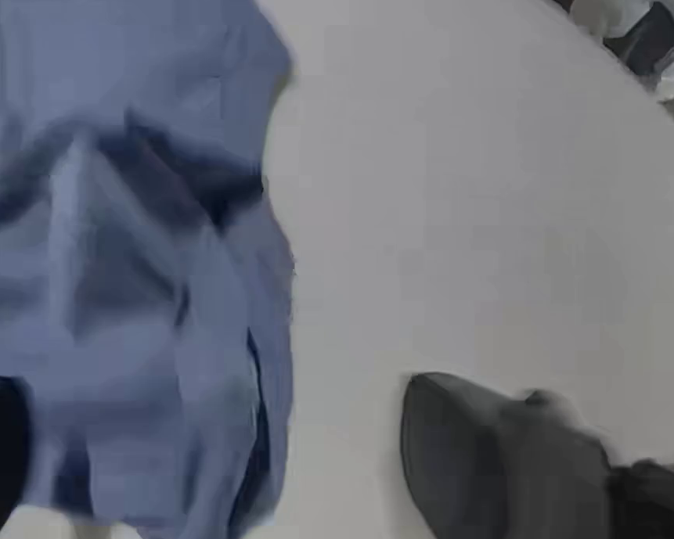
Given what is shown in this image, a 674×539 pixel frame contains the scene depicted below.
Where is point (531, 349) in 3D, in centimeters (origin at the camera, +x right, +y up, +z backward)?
(8.7, -3.8, -19.0)

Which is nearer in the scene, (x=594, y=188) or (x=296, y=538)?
(x=296, y=538)

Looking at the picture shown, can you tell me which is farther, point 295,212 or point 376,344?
point 295,212

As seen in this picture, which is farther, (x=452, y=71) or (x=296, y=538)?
(x=452, y=71)

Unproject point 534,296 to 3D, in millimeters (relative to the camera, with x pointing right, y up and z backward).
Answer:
(95, -16, -205)

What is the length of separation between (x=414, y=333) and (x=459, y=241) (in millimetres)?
56

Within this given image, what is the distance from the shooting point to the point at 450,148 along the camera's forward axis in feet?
0.815

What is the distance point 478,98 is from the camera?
28.5 cm

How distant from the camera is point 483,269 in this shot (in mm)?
207

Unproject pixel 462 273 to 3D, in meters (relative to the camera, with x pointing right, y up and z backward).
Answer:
(0.058, -0.003, -0.204)

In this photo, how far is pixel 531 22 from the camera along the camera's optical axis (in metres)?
0.399

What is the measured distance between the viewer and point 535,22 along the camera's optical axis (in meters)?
0.403

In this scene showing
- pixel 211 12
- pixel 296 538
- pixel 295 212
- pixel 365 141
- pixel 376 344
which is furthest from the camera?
pixel 211 12

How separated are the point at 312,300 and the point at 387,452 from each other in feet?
0.217

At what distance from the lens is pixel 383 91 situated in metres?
0.266

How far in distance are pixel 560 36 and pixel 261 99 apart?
1.173 ft

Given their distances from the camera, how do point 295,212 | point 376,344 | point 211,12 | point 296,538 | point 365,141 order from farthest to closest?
point 211,12
point 365,141
point 295,212
point 376,344
point 296,538

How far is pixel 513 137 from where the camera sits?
0.269 m

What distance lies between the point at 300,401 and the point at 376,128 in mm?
156

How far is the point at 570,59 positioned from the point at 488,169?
0.228 m

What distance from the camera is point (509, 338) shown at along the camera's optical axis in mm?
191

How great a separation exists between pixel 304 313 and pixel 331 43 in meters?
0.209

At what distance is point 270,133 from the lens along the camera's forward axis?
22.6 cm
